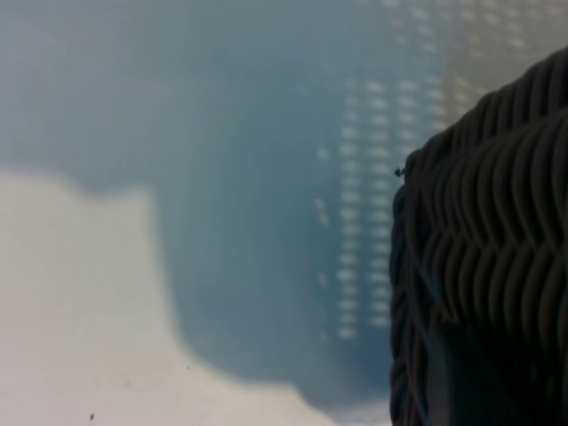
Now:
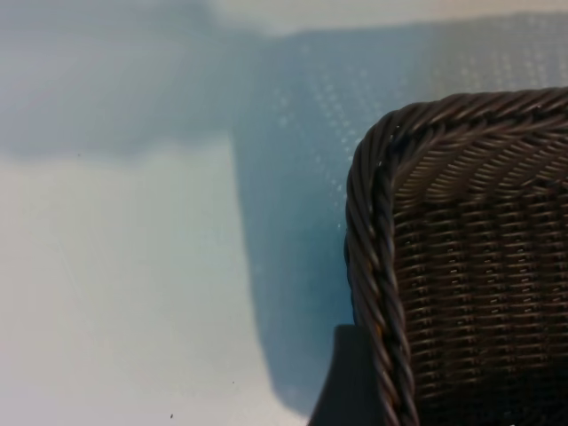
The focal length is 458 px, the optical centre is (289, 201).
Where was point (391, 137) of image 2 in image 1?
moved
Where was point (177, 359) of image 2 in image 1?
[123, 381]
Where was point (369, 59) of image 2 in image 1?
out of view
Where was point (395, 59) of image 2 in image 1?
out of view
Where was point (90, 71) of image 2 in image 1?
out of view
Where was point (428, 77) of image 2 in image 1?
out of view
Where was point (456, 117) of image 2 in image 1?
moved
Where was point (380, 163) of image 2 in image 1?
moved
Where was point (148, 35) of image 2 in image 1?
out of view
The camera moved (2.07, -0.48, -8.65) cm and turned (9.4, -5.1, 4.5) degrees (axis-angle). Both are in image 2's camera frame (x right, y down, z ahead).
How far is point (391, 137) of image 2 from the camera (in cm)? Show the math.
Same point in image 1: it moved, so can't triangulate
Depth by eye ≈ 14.0 cm
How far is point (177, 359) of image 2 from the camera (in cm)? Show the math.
Same point in image 1: (123, 381)
Lens distortion: small
With the camera's turn undone = (123, 381) rotated by (-9.4, 5.1, -4.5) degrees = (174, 480)
Parallax in y = 480 - 359 = 121 px
Pixels from centre = 480 - 201 = 279 px
Depth = (focal length * move down - pixels from centre * move ahead) / parallax = (458 * (-0.48) - 279 * (-8.65)) / 121 = (-219.84 - (-2413.35)) / 121 = 2193.51 / 121 = 18.1 cm
